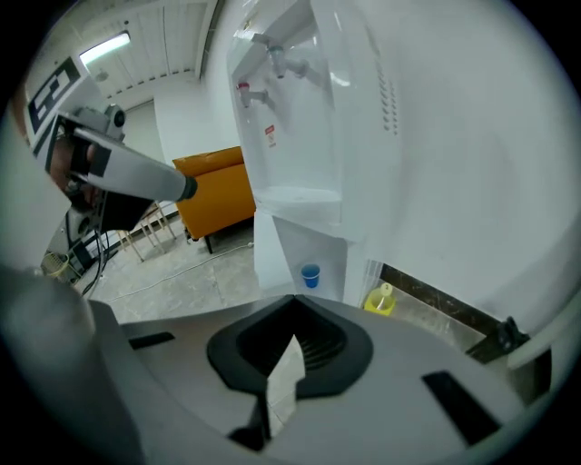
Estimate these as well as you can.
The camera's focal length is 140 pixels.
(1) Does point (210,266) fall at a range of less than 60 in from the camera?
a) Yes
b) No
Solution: a
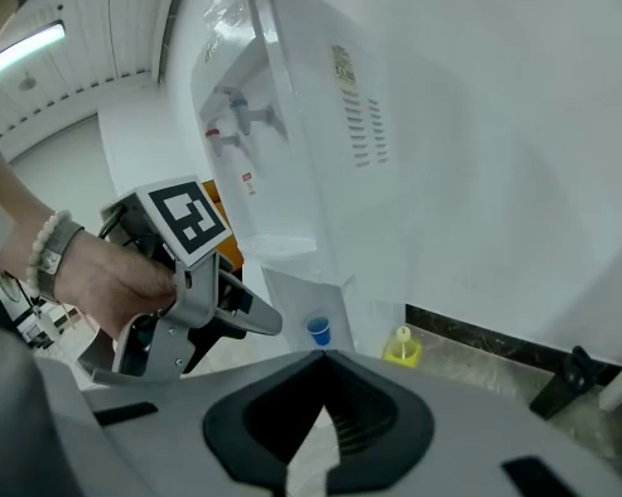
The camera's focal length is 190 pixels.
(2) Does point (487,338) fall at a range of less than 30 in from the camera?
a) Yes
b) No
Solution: a
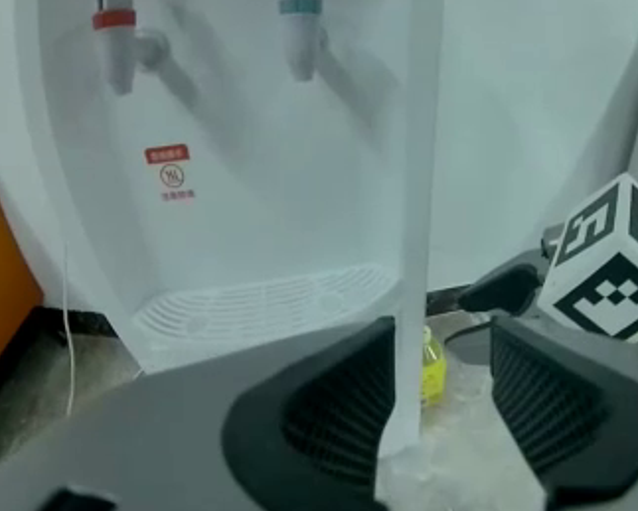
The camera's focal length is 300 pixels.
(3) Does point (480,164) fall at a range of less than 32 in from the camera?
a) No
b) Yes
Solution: b
